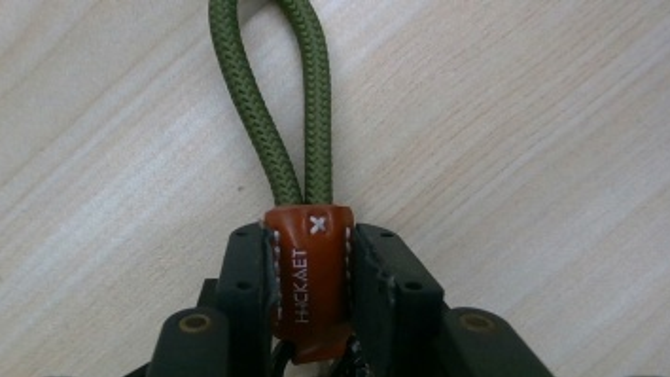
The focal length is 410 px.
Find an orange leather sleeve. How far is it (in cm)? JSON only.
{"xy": [307, 275], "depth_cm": 9.0}
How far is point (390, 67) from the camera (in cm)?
11.5
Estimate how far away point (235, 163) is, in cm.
11.9
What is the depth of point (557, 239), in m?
0.117
